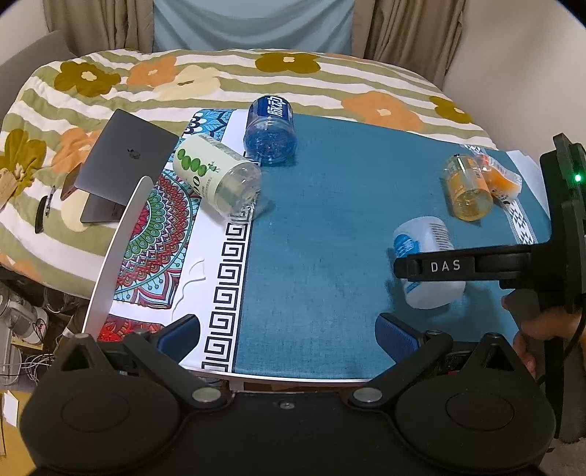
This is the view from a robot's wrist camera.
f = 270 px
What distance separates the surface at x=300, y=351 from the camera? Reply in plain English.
Looking through the camera, the surface at x=300, y=351 is about 22.6 cm away.
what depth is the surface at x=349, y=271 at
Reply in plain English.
From where the picture was taken, the surface at x=349, y=271 is about 27.0 cm away.
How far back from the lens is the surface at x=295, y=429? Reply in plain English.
The distance from the camera to the surface at x=295, y=429 comes out to 5.0 cm.
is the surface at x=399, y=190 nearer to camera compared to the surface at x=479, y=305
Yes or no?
no
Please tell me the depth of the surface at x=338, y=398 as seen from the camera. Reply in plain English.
From the lens, the surface at x=338, y=398 is about 6.1 cm away.
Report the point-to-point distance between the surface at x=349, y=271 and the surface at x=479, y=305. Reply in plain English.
The estimated distance from the surface at x=479, y=305 to the surface at x=349, y=271 is 16.6 cm.
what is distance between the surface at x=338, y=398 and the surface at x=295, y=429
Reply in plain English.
Straight-line distance, the surface at x=338, y=398 to the surface at x=295, y=429: 1.5 cm.
